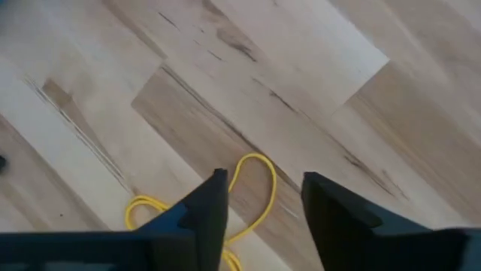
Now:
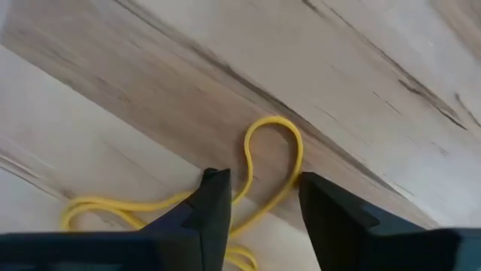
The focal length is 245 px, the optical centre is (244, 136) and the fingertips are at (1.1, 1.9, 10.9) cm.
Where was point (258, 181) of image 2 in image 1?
[245, 204]
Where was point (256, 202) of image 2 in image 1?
[244, 220]
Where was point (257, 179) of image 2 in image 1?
[245, 202]
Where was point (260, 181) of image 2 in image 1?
[247, 203]
